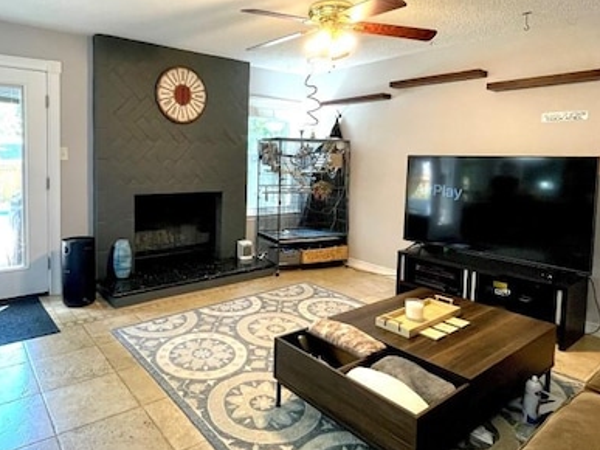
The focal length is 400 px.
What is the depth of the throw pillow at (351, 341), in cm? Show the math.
Edge pixels: (314, 321), (376, 353)
True size ≈ 34.8 cm
Size in the image = √((376 − 314)² + (353 − 321)²) = 70 px
Depth = focal length × true size ÷ size in the image = 400 × 34.8 ÷ 70 = 198.9 cm
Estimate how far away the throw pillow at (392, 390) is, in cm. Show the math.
Edge pixels: (354, 368), (427, 409)
True size ≈ 34.1 cm
Size in the image = √((427 − 354)² + (409 − 368)²) = 84 px
Depth = focal length × true size ÷ size in the image = 400 × 34.1 ÷ 84 = 162.4 cm
